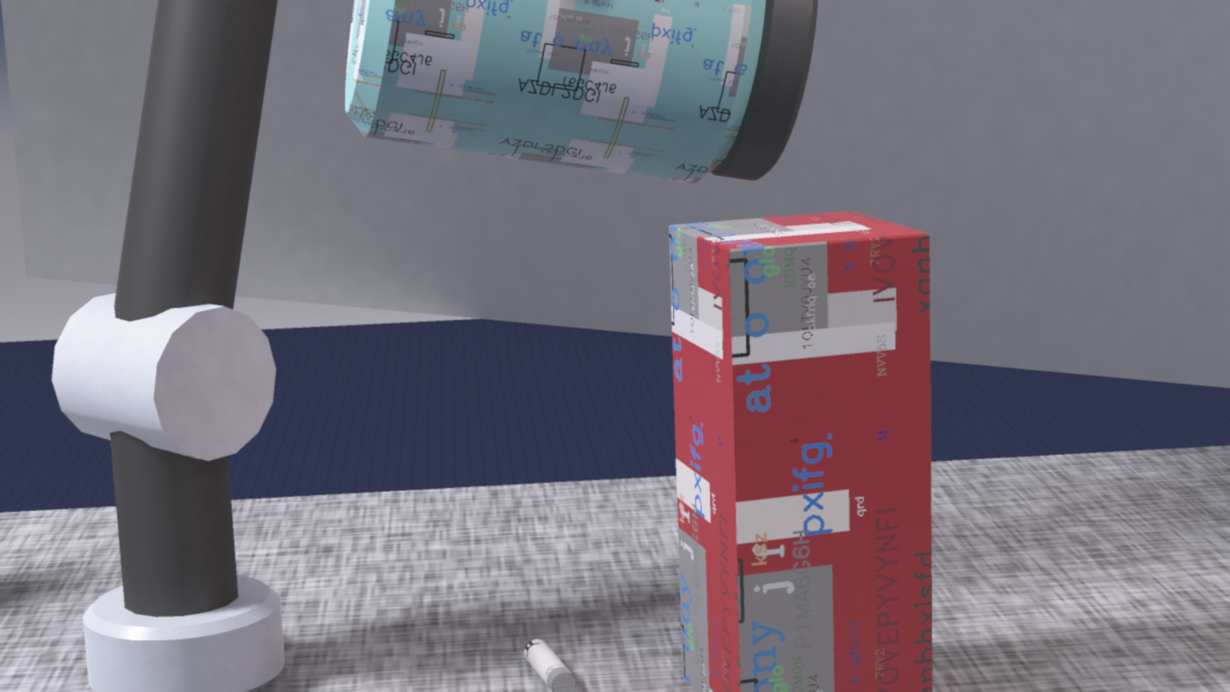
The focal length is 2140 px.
What's the z-distance of the spot at pixel 640,421 from the camera? Use a full sentence. The camera sees the spot at pixel 640,421 at a depth of 430.9 cm.
What distance is the spot at pixel 144,673 from the camera at? Use a full sentence. The estimated depth of the spot at pixel 144,673 from the camera is 84.9 cm.
Order the spot at pixel 570,18 and the box @ 803,453 by distance to the camera: which is closest? Use a full sentence. Comparing the spot at pixel 570,18 and the box @ 803,453, the smaller distance from the camera belongs to the spot at pixel 570,18.
Okay, how far behind the spot at pixel 684,46 does the spot at pixel 266,112 sit? Use a full sentence. The distance from the camera to the spot at pixel 266,112 minus the distance to the spot at pixel 684,46 comes out to 521.0 cm.
